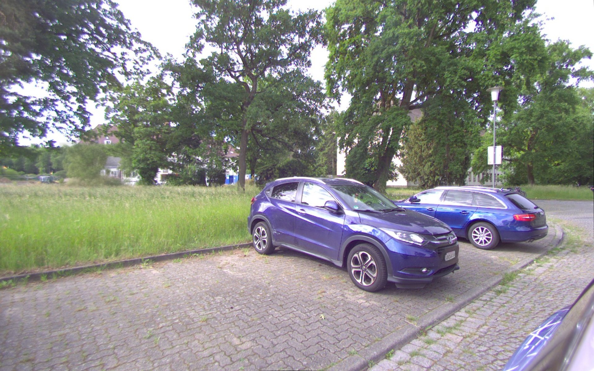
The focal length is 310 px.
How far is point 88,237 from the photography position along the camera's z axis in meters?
5.76

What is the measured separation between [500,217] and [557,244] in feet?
7.48

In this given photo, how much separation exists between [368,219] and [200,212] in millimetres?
4599

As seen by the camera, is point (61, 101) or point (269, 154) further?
point (269, 154)

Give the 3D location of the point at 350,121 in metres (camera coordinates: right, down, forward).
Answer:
(6.36, -6.49, 34.27)

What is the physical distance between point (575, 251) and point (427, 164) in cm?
3600

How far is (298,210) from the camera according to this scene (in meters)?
5.55

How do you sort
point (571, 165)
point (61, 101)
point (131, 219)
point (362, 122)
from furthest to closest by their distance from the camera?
point (571, 165) → point (362, 122) → point (61, 101) → point (131, 219)

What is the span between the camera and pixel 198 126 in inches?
788

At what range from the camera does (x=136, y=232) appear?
629 centimetres

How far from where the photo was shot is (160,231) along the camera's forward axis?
6302mm

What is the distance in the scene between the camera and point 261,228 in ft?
21.1

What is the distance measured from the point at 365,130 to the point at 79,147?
3162 inches

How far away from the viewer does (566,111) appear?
4363 cm

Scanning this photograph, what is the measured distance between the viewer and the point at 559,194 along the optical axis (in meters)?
30.1

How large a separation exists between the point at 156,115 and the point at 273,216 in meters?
43.3

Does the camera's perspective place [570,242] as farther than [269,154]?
No

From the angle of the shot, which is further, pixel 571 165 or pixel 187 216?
pixel 571 165

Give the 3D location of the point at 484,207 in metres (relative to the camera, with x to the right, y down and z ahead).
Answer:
(4.67, 0.60, 7.48)

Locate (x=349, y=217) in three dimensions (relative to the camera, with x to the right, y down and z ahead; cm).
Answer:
(87, 53, 477)

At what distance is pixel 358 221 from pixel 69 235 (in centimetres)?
501

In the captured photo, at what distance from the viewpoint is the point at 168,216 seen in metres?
6.92

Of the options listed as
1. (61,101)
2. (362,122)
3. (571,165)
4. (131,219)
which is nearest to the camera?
(131,219)
